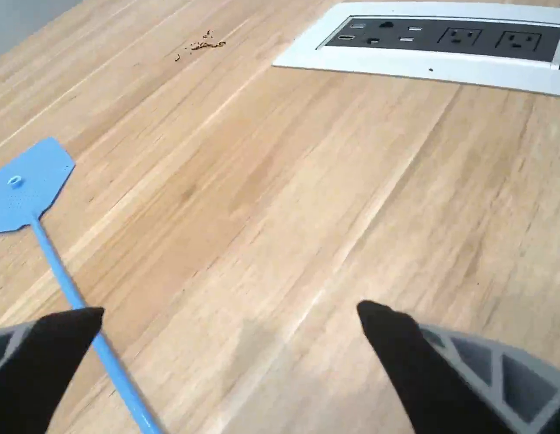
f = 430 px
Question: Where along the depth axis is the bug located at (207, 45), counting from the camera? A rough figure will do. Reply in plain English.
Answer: Roughly 444 mm.

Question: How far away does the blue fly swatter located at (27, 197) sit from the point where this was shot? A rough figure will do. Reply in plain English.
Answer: Estimated at 332 mm.

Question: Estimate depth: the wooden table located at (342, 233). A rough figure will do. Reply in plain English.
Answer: Looks like 218 mm.

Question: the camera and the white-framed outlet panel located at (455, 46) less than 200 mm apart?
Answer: no

